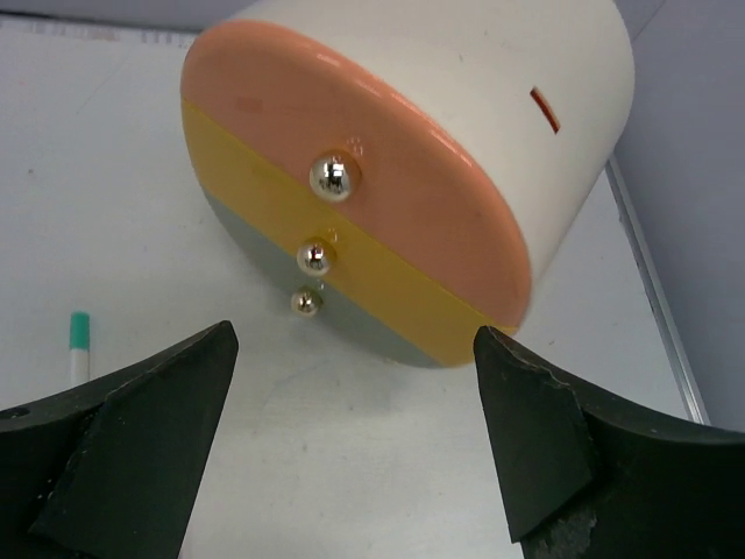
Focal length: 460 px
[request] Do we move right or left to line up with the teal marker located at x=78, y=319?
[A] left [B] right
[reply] [A] left
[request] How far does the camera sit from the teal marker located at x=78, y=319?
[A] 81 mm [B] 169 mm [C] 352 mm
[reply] [C] 352 mm
